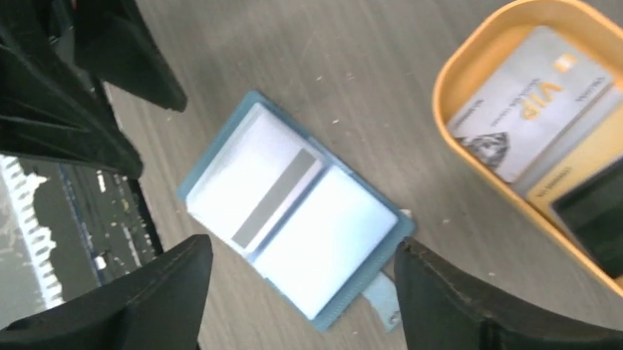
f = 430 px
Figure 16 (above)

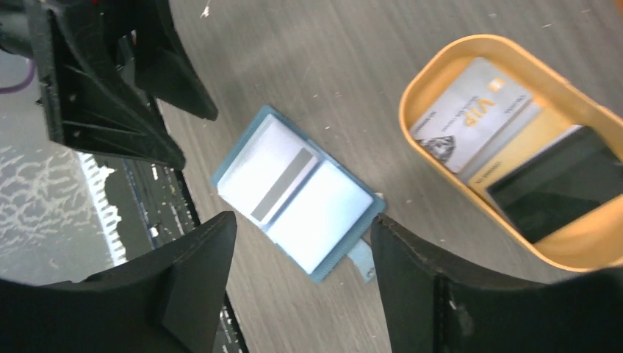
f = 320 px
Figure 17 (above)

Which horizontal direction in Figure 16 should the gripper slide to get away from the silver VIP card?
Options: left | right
left
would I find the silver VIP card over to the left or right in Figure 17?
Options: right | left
right
